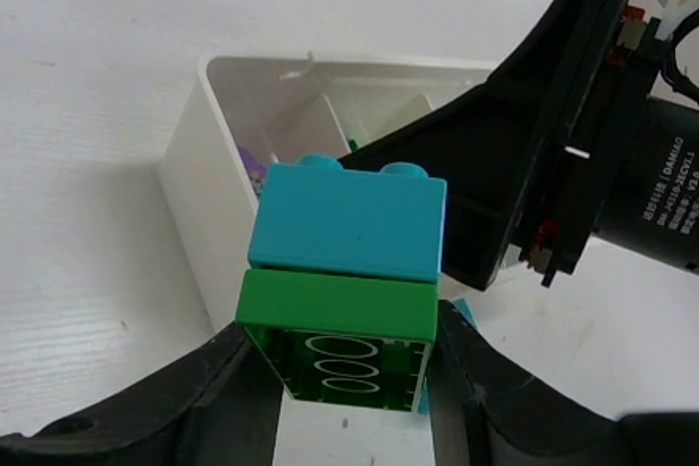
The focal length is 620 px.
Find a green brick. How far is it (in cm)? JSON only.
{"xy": [313, 317], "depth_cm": 10.1}
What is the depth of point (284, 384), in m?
0.133
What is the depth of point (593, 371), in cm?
51.6
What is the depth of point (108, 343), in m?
0.287
